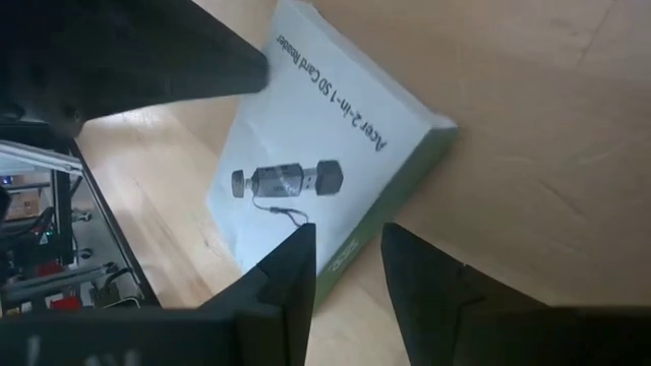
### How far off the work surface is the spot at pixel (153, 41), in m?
0.051

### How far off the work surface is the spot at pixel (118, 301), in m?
0.026

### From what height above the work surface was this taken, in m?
0.096

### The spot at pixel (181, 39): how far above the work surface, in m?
0.041

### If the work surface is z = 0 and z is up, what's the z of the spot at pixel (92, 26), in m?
0.070

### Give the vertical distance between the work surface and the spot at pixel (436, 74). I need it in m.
0.000

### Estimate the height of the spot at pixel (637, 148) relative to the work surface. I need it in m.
0.000

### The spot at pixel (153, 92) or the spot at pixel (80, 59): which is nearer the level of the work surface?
spot at pixel (153, 92)

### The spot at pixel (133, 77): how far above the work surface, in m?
0.056

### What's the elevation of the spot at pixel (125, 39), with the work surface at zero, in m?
0.061

